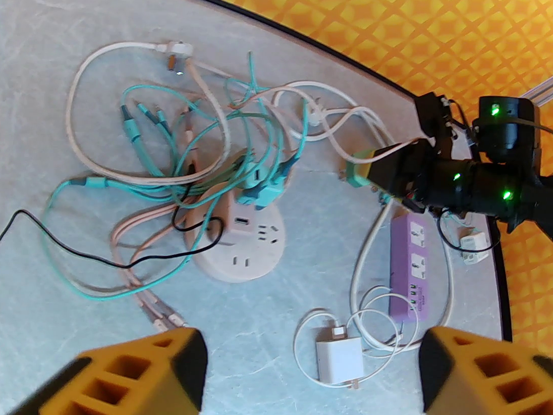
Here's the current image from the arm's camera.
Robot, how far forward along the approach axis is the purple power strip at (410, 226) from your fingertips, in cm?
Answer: 31.5 centimetres
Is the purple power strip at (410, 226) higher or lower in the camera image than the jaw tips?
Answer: Higher
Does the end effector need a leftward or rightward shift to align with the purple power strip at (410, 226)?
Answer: Right
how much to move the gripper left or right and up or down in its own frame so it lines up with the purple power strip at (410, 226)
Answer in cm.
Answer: Right 17.3 centimetres; down 19.9 centimetres
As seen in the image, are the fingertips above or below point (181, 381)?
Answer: Above
